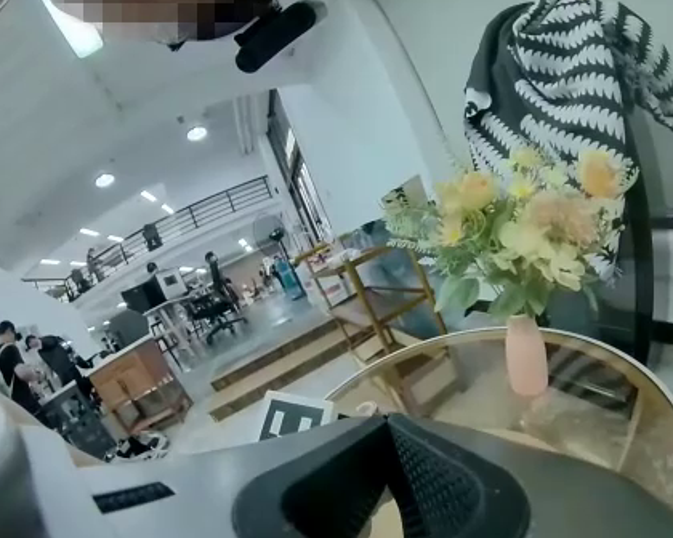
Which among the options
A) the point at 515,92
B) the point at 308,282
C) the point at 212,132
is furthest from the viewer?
the point at 212,132

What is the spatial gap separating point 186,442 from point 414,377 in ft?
6.11

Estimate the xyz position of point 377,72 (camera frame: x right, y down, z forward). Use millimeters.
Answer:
(215, -1340, 1422)

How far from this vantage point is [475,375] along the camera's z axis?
35.8 cm

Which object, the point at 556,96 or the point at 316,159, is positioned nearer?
the point at 556,96

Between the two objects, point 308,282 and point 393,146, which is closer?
point 393,146

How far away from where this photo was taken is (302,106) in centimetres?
285.0

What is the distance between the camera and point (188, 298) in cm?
334.8

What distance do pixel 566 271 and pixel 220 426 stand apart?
193.6 cm

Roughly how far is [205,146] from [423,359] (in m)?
7.00

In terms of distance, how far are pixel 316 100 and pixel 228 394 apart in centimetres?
289.6

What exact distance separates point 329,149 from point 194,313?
2674 mm

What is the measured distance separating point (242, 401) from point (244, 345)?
0.85 m

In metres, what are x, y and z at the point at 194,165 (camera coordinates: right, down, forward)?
(-3.488, -2.519, 5.567)

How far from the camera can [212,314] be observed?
125.95 inches

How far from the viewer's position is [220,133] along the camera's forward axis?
5696 millimetres

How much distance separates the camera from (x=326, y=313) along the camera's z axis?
86.91 inches

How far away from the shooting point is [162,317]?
2.65m

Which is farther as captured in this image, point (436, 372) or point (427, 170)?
point (427, 170)

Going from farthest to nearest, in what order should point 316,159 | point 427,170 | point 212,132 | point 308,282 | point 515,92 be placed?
point 212,132 → point 316,159 → point 308,282 → point 427,170 → point 515,92

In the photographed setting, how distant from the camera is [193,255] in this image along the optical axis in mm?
5858

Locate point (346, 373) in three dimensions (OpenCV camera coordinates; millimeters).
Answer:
(49, 644, 1412)

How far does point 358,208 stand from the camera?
2.54 meters
